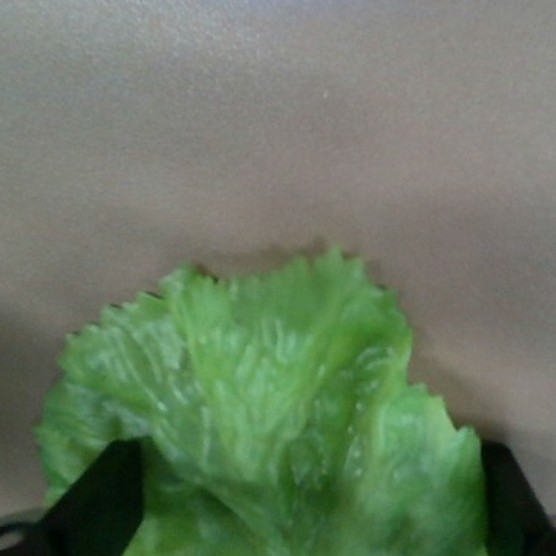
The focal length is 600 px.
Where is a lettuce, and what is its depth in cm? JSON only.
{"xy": [314, 483], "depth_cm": 12.7}
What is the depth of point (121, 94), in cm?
13.2
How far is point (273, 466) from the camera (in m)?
0.13
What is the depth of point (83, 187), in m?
0.14
